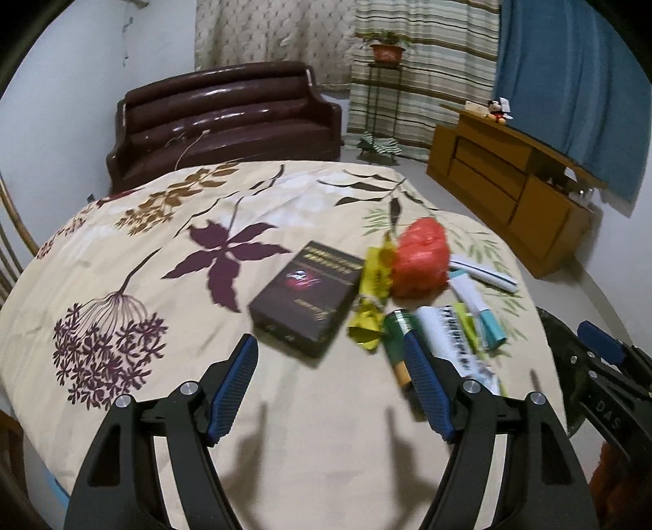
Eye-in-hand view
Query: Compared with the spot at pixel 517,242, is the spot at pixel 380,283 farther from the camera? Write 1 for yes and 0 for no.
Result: 0
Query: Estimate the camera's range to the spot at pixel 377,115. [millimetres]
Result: 1975
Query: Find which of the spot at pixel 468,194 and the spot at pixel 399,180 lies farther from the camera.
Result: spot at pixel 468,194
